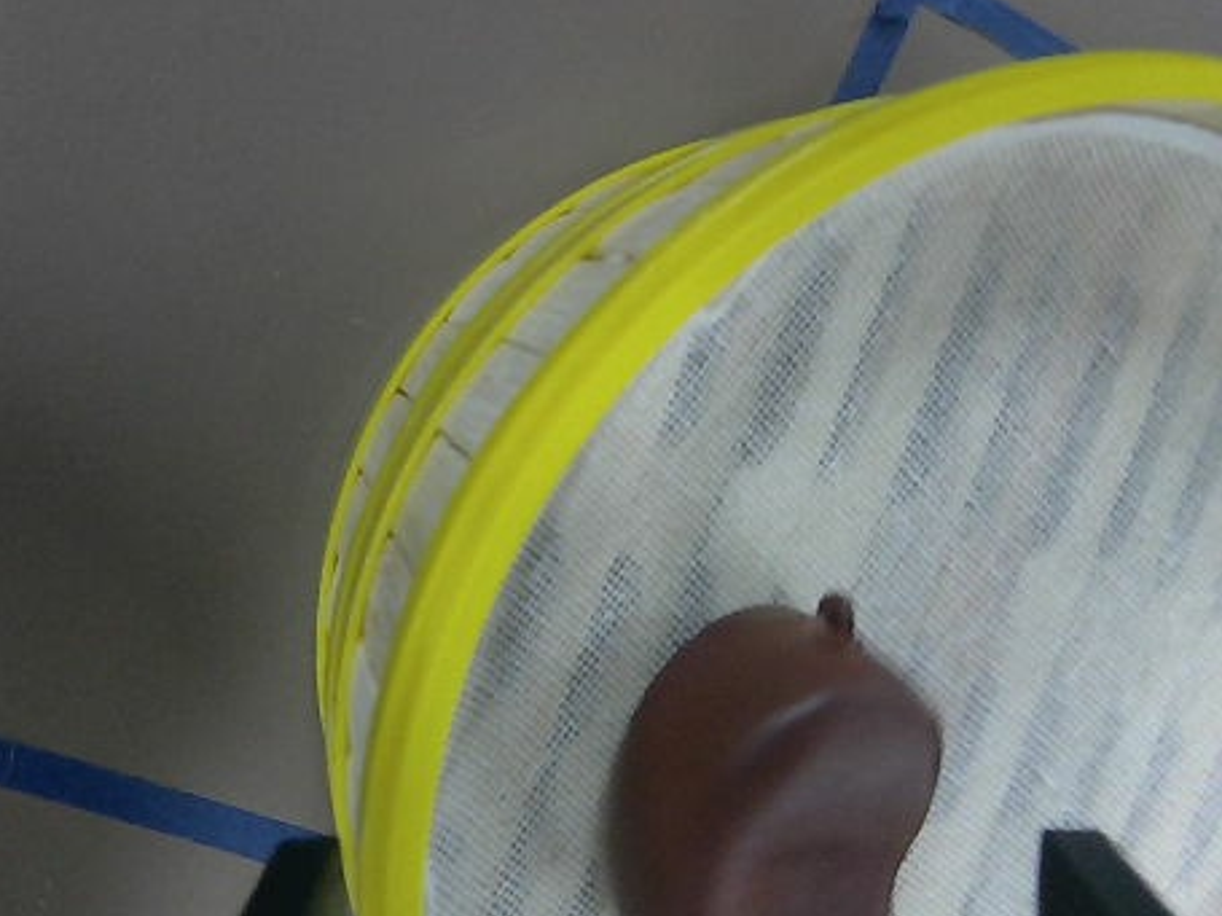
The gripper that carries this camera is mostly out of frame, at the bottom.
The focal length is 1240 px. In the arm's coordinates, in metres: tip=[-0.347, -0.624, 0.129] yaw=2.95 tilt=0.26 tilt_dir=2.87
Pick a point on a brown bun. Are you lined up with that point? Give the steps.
Brown bun: at (774, 850)
Going straight down, the gripper lands at: (661, 841)
Error right in the picture ≈ 0.013 m
Error up in the picture ≈ 0.000 m
Picture right, in the arm's axes = (cos(yaw), sin(yaw)) = (cos(2.95), sin(2.95)) = (-0.982, 0.190)
Picture up, in the arm's axes = (-sin(yaw), cos(yaw)) = (-0.190, -0.982)
Move = error right · picture right + error up · picture up = 0.013 · (-0.982, 0.190) + 0.000 · (-0.190, -0.982) = (-0.013, 0.002) m
Target = tip + move = (-0.347, -0.624) + (-0.013, 0.002) = (-0.360, -0.622) m
Distance to move = √((-0.013)² + 0.002²) = 0.013 m
Lined up (within 0.02 m)? 0.013 < 0.02, so yes
